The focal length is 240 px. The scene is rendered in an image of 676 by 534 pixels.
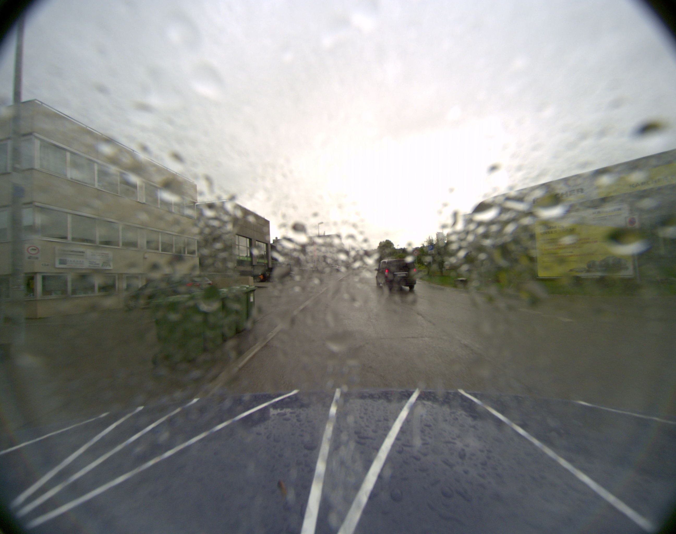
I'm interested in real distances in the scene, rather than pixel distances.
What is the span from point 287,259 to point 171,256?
27.9 metres

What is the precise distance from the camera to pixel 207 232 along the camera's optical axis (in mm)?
26330

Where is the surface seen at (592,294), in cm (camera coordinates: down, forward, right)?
(111, 1071, 1142)

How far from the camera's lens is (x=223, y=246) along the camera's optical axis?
105 feet

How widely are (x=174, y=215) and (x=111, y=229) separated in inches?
152

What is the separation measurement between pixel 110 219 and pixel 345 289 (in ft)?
48.4

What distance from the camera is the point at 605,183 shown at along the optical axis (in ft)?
63.6

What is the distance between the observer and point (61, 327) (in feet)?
26.5

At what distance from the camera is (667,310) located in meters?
7.29

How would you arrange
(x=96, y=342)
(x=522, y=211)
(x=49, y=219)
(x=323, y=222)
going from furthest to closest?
(x=323, y=222), (x=522, y=211), (x=49, y=219), (x=96, y=342)

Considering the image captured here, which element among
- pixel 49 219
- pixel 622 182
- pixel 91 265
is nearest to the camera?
pixel 91 265

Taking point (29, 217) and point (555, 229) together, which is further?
point (555, 229)

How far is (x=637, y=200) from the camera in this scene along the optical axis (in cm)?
1833

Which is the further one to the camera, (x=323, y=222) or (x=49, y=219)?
(x=323, y=222)

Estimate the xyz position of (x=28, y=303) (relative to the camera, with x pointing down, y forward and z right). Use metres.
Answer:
(1.55, 10.80, -14.13)

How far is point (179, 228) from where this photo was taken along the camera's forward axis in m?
18.9

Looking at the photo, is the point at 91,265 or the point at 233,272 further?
the point at 233,272

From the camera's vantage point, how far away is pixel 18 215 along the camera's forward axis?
36.6 feet

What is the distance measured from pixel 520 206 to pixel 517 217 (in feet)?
3.38

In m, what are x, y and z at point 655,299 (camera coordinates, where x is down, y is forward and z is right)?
(1.17, 9.16, 12.20)

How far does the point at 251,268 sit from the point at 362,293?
65.5ft

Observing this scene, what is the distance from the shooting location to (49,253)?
442 inches

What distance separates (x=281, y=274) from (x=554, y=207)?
2717cm
